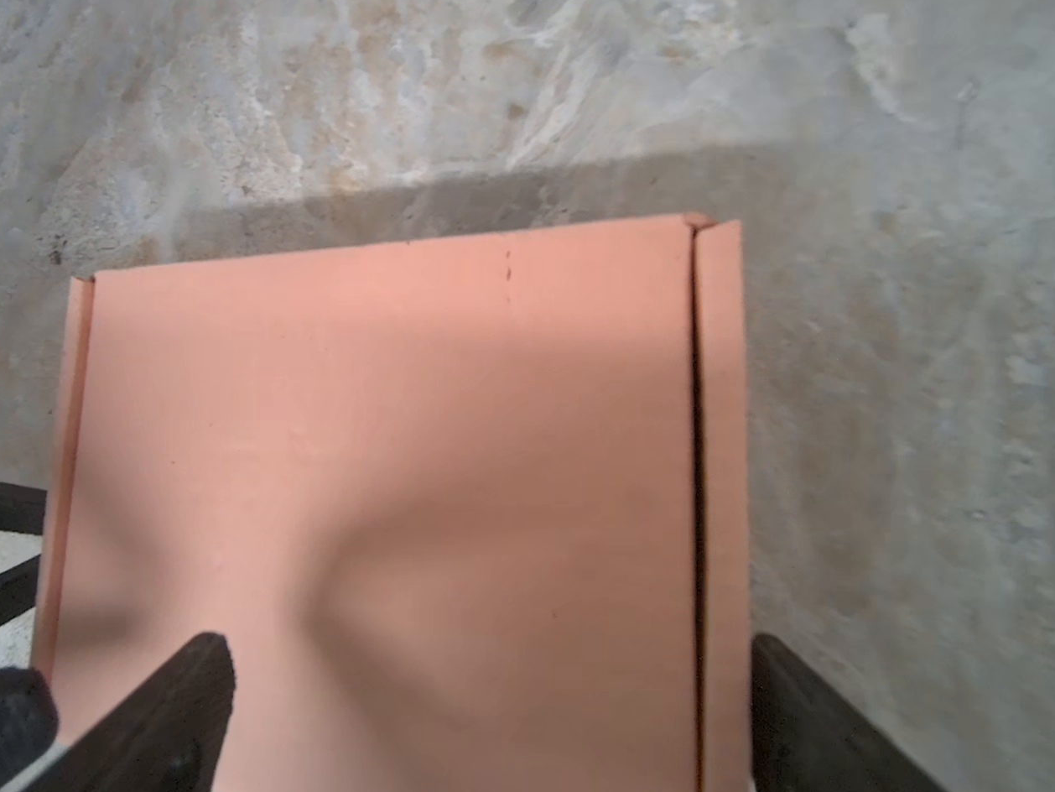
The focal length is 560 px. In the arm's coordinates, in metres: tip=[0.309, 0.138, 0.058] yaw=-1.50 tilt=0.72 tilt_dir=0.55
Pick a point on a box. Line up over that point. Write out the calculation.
Box: pixel (403, 458)
Spot straight below the gripper: (467, 666)
Gap right in the image ≈ -0.013 m
Gap up in the image ≈ 0.032 m
Image right, in the arm's axes = (cos(yaw), sin(yaw)) = (cos(-1.50), sin(-1.50)) = (0.071, -0.997)
Image up, in the arm's axes = (-sin(yaw), cos(yaw)) = (0.997, 0.071)
Move = gap right × image right + gap up × image up = -0.013 × (0.071, -0.997) + 0.032 × (0.997, 0.071) = (0.031, 0.015) m
New position = tip + move = (0.309, 0.138) + (0.031, 0.015) = (0.340, 0.153) m
Length of the move = √(0.031² + 0.015²) = 0.034 m
Lined up already (within 0.02 m)? 0.034 ≥ 0.02, so no
